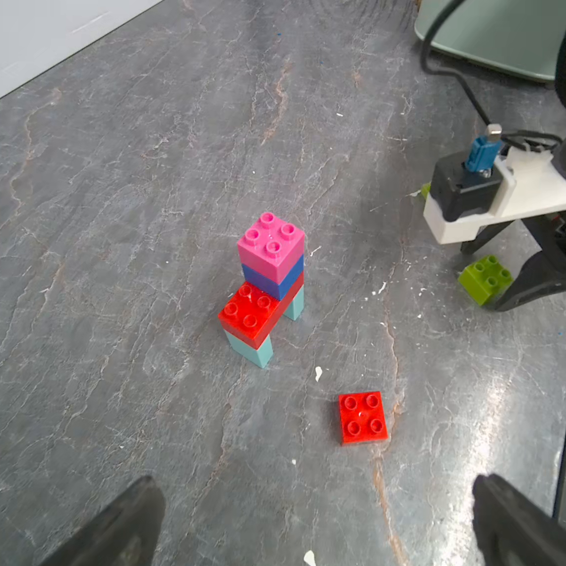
Q: When you look at this picture and think about how far things are from the camera, which would you say is nearer, the loose red lego brick at pixel (363, 417) or the lime green brick at pixel (485, 279)?
a) the lime green brick
b) the loose red lego brick
A: b
Q: I'm about to grab the lime green brick at pixel (485, 279). How wide is it?
a) 21 millimeters
b) 37 millimeters
A: b
Q: Camera-to-partly built giraffe range?
a) 231 millimeters
b) 115 millimeters
c) 57 millimeters
d) 29 millimeters
A: a
